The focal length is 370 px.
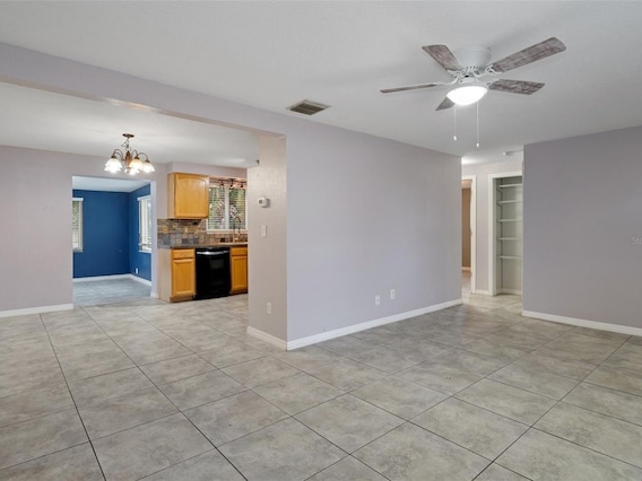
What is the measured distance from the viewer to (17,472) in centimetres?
187

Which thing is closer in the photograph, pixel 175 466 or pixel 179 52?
pixel 175 466

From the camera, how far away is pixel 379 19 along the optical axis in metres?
2.08

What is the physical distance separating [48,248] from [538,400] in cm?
638

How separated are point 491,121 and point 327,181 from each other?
1.89 meters

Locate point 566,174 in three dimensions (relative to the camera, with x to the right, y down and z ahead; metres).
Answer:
(3.16, -0.85, 4.85)

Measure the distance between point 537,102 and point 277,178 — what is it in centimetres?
258

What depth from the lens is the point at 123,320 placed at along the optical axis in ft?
16.7

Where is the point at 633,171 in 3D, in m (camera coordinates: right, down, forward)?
(3.61, -0.80, 4.37)

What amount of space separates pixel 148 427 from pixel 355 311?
264cm

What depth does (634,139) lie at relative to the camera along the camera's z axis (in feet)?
14.3

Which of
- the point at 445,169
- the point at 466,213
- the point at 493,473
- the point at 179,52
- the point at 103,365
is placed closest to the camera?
the point at 493,473

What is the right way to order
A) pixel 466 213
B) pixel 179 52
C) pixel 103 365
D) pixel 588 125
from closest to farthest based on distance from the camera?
pixel 179 52
pixel 103 365
pixel 588 125
pixel 466 213

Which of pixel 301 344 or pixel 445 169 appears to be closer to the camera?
pixel 301 344

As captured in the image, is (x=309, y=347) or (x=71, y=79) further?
(x=309, y=347)

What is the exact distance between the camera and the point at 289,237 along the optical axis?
12.5 feet

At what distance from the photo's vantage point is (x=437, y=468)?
6.41 feet

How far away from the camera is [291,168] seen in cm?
381

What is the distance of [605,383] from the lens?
119 inches

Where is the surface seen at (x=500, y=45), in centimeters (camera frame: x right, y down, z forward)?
(113, -123, 236)

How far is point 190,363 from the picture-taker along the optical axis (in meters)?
3.43

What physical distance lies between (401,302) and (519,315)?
1744 millimetres

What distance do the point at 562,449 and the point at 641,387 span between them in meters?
1.39
